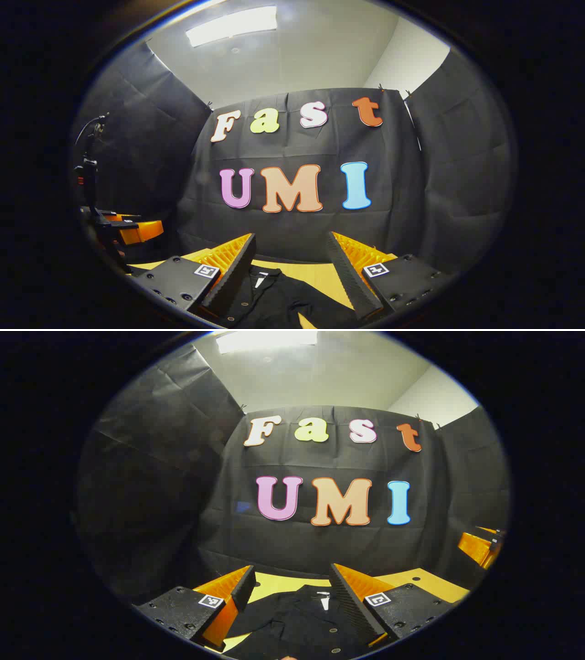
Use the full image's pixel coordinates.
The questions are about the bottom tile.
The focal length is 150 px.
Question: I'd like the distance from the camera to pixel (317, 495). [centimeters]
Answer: 79.3

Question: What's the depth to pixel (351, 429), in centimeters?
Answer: 80.0

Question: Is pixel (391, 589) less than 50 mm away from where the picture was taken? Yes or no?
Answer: no

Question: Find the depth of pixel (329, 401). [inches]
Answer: 63.5

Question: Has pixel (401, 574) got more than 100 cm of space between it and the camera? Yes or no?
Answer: no

